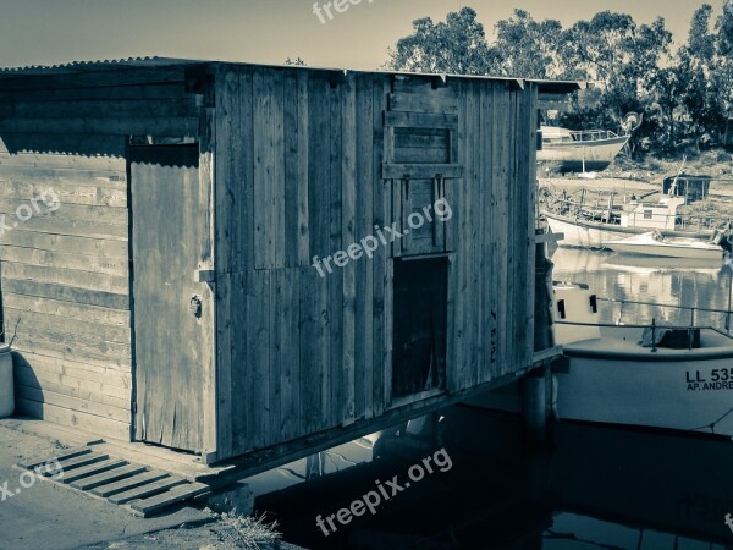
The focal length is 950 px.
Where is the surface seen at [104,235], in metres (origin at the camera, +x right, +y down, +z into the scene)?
(-3.08, -0.47, 11.39)

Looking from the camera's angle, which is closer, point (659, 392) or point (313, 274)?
point (313, 274)

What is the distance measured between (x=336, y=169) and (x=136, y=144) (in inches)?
93.2

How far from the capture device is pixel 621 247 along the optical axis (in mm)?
51647

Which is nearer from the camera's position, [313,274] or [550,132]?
[313,274]

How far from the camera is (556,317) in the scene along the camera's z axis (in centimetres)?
1926

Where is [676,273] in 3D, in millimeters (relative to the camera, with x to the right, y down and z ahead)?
(14961, -88, 45467)

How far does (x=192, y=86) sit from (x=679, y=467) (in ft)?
40.7

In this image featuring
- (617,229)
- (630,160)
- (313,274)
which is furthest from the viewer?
(630,160)

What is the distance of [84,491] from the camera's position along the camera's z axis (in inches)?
394

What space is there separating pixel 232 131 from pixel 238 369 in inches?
102

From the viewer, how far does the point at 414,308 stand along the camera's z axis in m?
13.2

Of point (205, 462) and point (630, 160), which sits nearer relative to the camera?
point (205, 462)

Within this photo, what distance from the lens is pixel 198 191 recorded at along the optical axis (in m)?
10.4

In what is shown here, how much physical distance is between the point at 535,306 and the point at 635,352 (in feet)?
9.13

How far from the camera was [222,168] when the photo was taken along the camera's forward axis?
403 inches

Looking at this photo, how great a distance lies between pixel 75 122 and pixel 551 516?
9947 mm

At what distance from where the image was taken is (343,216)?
1187cm

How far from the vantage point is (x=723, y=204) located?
197 feet

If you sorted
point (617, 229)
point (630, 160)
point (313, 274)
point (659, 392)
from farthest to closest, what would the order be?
point (630, 160), point (617, 229), point (659, 392), point (313, 274)

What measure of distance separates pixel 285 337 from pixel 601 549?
22.5 feet

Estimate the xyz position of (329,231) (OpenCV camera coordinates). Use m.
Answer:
(-0.45, -0.53, 11.66)

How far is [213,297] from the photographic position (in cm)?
1026
